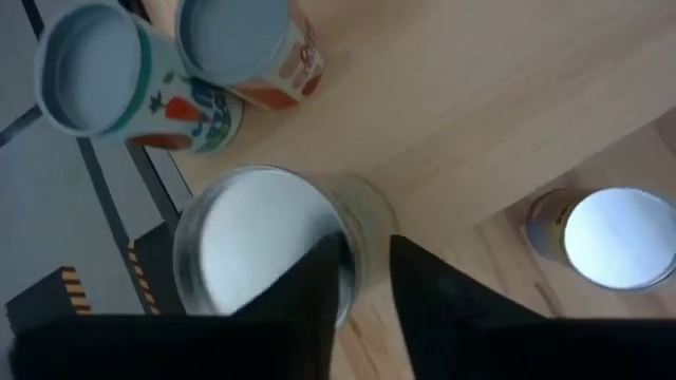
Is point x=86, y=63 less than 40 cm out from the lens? Yep
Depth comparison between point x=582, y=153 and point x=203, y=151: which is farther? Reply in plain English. Point x=203, y=151 is further away.
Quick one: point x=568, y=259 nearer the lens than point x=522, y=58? Nope
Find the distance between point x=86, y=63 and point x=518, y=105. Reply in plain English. I get 22.4 cm.
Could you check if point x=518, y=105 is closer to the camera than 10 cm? Nope
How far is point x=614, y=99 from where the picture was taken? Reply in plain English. About 17.1 cm.
